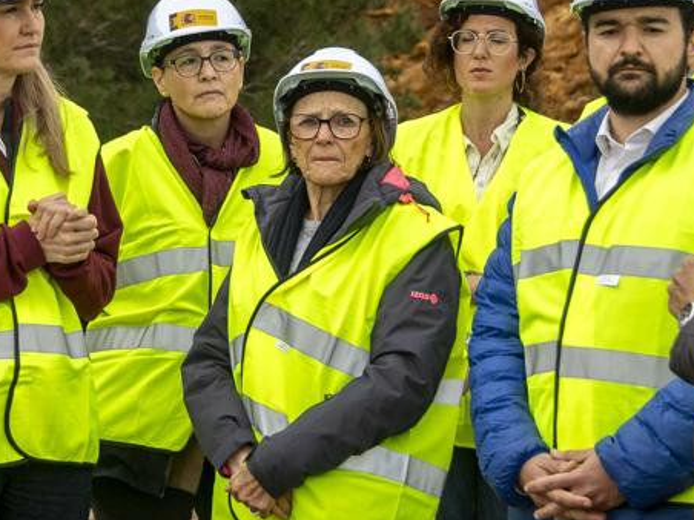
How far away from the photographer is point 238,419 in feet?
14.7

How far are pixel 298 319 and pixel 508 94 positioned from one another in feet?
4.63

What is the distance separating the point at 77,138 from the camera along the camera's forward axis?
4.65m

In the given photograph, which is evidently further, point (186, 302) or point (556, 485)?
point (186, 302)

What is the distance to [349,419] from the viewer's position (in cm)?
427

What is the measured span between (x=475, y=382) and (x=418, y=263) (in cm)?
31

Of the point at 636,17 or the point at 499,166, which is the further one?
the point at 499,166

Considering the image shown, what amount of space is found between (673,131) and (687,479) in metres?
0.78

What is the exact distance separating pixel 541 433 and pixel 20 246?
1.29 m

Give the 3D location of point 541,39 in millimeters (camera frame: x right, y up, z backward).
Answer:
(589, 676, -5624)

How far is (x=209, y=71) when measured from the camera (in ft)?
17.3

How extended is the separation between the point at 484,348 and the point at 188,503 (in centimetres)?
111

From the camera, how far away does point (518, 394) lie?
437 centimetres

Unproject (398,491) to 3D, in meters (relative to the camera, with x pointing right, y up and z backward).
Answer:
(0.12, -0.54, -4.35)

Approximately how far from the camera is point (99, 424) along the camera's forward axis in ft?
16.1

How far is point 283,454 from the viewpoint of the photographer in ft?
14.1

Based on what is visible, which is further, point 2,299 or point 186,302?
point 186,302

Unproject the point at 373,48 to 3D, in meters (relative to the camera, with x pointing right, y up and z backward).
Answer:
(0.19, 1.49, -12.81)

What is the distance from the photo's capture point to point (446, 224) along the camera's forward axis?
14.7 feet

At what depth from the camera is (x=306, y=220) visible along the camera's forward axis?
4.60m

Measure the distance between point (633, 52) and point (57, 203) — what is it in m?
1.40
